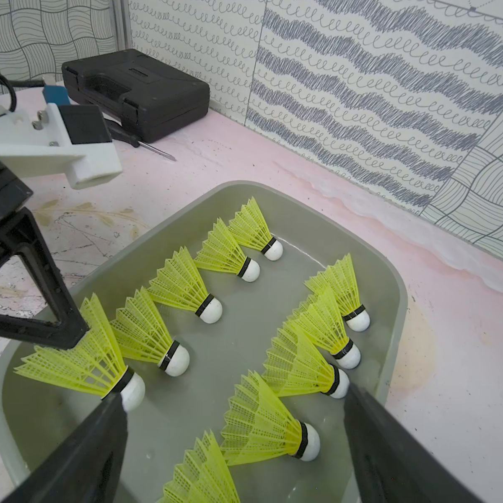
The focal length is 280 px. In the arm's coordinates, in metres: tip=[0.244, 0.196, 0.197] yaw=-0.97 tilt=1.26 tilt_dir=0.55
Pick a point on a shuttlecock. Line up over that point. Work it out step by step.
Shuttlecock: at (263, 434)
Going straight down, the gripper lands at: (201, 475)
Offset right in the image ≈ 0.045 m
Offset up in the image ≈ 0.025 m
Image right, in the arm's axes = (cos(yaw), sin(yaw)) = (cos(-0.97), sin(-0.97)) = (0.565, -0.825)
Image up, in the arm's axes = (-sin(yaw), cos(yaw)) = (0.825, 0.565)
Move = offset right × image right + offset up × image up = 0.045 × (0.565, -0.825) + 0.025 × (0.825, 0.565) = (0.046, -0.023) m
Goal = tip + move = (0.244, 0.196) + (0.046, -0.023) = (0.290, 0.173) m
Length of the move = √(0.046² + (-0.023)²) = 0.051 m
Already lined up (within 0.02 m)? 0.051 ≥ 0.02, so no
